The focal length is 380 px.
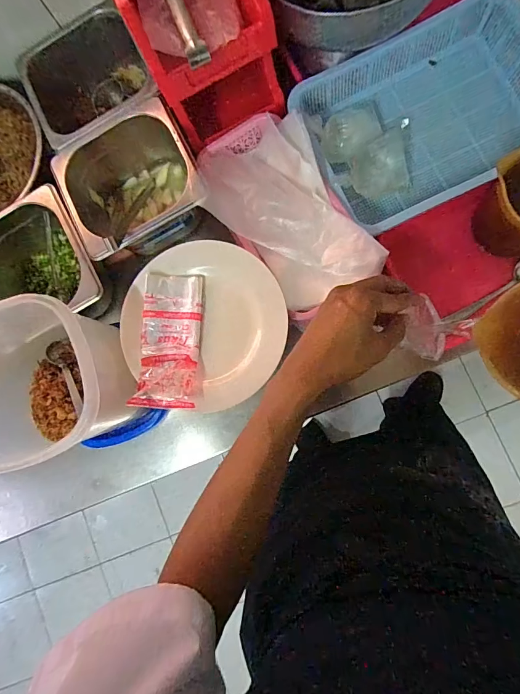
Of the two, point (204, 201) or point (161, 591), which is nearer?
point (161, 591)

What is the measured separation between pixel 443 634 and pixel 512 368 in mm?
214

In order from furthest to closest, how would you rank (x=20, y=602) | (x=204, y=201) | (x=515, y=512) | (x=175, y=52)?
1. (x=20, y=602)
2. (x=515, y=512)
3. (x=204, y=201)
4. (x=175, y=52)

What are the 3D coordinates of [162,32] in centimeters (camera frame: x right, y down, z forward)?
(-9.9, -31.9, 38.3)

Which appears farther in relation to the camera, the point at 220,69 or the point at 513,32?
the point at 513,32

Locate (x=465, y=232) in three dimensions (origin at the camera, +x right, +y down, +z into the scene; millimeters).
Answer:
(274, -152, 501)

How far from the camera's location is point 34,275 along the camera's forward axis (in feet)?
1.895

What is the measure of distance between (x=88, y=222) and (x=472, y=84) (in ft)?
1.817

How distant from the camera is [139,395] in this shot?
42.8 centimetres

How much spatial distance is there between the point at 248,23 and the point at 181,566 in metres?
0.525

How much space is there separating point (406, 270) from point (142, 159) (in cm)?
42.6

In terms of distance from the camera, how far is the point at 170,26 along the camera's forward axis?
15.16 inches

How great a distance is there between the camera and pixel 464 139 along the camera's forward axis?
500 millimetres

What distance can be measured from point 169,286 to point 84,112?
34.2 cm

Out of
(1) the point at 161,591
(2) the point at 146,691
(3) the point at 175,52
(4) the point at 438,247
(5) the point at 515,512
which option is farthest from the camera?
(5) the point at 515,512

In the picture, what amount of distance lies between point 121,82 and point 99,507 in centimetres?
141.1

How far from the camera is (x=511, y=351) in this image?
0.996 feet

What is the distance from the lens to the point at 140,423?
0.534 metres

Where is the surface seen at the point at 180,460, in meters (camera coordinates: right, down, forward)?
(-0.113, 0.162, 0.535)

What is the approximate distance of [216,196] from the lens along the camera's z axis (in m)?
0.474

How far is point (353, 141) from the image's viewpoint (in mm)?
507

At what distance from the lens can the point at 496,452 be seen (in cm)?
125.6

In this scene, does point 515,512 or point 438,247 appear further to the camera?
point 515,512
